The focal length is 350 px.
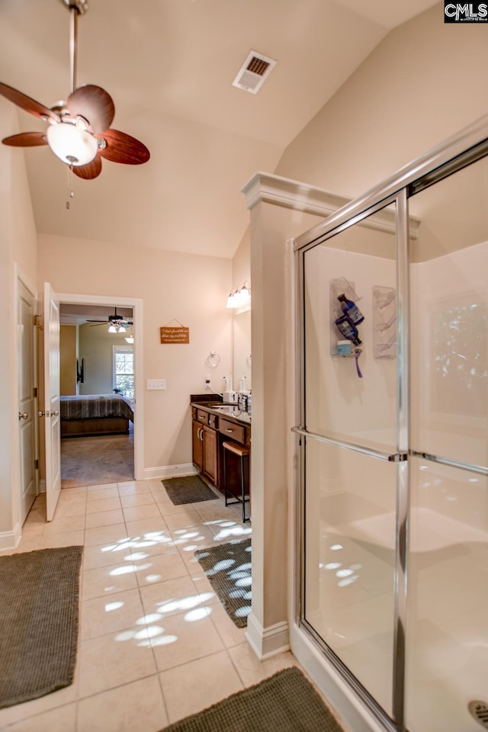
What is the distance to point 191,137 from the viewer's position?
305 centimetres

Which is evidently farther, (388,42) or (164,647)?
(388,42)

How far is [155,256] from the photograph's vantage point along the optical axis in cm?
425

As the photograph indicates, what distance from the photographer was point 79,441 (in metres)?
6.43

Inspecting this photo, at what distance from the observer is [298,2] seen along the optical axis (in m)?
2.07

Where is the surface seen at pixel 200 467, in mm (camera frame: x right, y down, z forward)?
(-497, 1165, 4047)

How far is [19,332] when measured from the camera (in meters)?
2.91

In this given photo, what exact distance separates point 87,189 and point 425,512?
12.7ft

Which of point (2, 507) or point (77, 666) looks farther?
point (2, 507)

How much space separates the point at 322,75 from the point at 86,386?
9.12 m

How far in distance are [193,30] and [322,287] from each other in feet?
6.19

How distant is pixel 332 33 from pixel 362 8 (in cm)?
21

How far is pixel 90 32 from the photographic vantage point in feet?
7.13

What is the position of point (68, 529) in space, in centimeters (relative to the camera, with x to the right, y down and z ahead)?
(-147, 137, 293)

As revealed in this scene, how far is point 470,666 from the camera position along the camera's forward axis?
1.51m

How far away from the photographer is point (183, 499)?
3.57 meters

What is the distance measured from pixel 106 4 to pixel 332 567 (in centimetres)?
342

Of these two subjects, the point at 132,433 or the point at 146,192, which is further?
the point at 132,433

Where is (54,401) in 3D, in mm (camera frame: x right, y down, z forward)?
(-1810, 339, 3354)

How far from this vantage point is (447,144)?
3.42 feet

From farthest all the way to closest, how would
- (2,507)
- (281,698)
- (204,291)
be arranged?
(204,291) → (2,507) → (281,698)

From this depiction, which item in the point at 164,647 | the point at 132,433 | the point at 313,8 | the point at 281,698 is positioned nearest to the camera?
the point at 281,698

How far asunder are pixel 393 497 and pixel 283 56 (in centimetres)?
288
